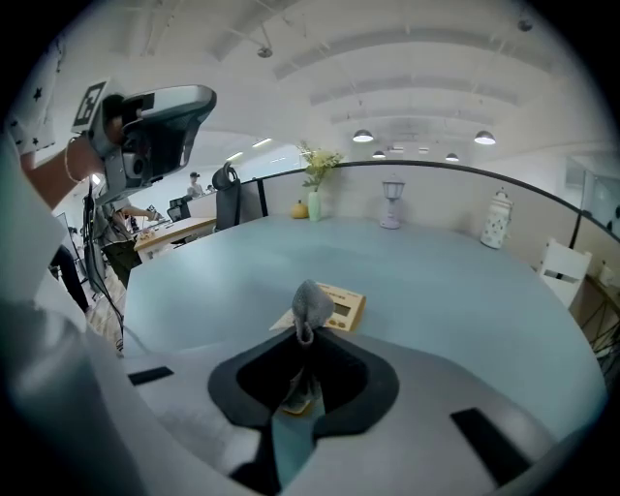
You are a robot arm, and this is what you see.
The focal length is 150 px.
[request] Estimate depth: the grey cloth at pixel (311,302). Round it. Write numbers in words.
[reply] ten centimetres
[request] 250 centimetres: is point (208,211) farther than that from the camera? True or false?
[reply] false
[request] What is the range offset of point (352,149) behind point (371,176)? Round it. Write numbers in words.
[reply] four hundred thirty-seven centimetres
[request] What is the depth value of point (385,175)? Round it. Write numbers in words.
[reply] fifty-two centimetres
